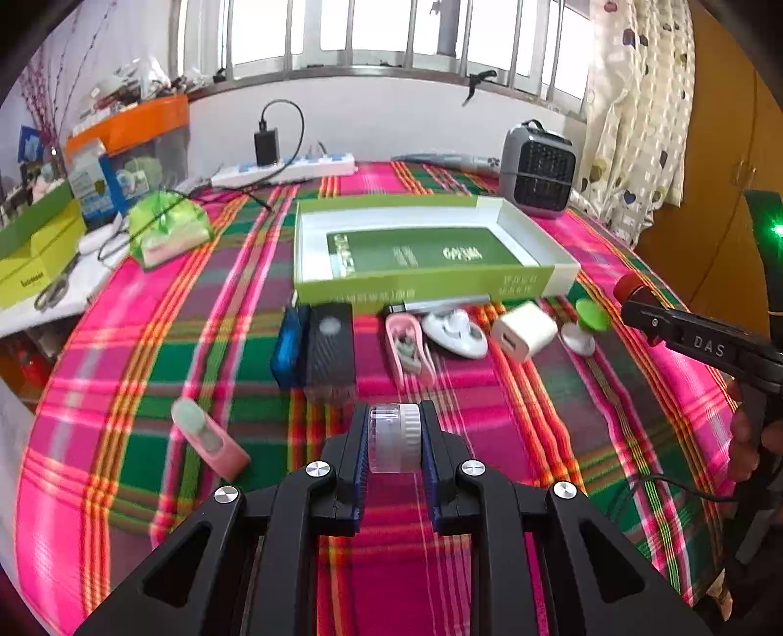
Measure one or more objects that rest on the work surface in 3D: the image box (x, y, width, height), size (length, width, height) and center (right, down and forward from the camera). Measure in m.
1. pink nail clipper: [385, 313, 51, 77]; [0.048, 0.022, 0.017]; [0.009, 0.021, 0.179] m
2. white plastic hook: [422, 309, 66, 50]; [0.043, 0.024, 0.026]; [0.039, 0.013, 0.184] m

